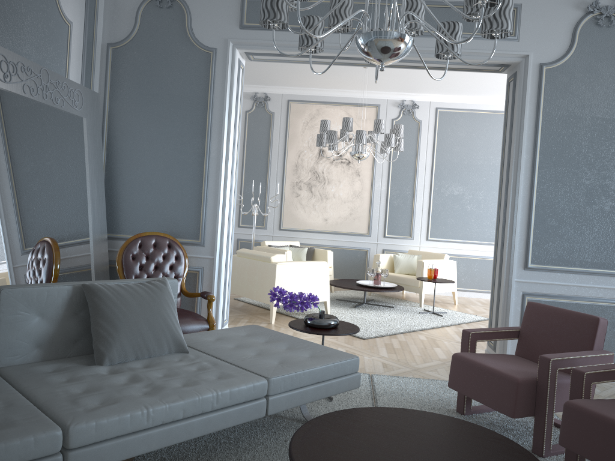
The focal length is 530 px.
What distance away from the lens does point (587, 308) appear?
12.2ft

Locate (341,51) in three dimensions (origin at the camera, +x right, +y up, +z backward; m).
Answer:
(0.15, 0.73, -2.28)

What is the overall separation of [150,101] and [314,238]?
3.95m

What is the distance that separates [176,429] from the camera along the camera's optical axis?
1.84 meters

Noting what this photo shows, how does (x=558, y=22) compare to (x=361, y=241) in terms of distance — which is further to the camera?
(x=361, y=241)

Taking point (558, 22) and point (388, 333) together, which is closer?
point (558, 22)

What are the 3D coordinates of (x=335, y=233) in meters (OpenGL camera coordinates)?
(0.39, -0.18, -7.46)

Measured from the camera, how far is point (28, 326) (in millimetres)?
2135

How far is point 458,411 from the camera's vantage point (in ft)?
9.49

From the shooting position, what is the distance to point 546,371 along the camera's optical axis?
7.87 ft

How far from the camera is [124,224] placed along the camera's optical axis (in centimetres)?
394

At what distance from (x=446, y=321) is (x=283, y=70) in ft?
11.6

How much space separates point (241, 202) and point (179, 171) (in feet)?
12.0

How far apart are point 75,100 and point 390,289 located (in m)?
3.76

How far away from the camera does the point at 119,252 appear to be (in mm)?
3557

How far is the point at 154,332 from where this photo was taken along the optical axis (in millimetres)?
2313

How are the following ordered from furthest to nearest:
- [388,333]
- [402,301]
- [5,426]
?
[402,301] → [388,333] → [5,426]

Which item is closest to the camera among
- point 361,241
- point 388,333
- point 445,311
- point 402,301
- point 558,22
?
point 558,22

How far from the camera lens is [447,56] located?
2.39 meters

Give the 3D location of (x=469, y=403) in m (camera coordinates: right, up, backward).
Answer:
(0.88, -0.98, -2.87)

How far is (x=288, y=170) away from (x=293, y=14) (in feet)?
12.3

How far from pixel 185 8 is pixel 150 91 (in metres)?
0.65
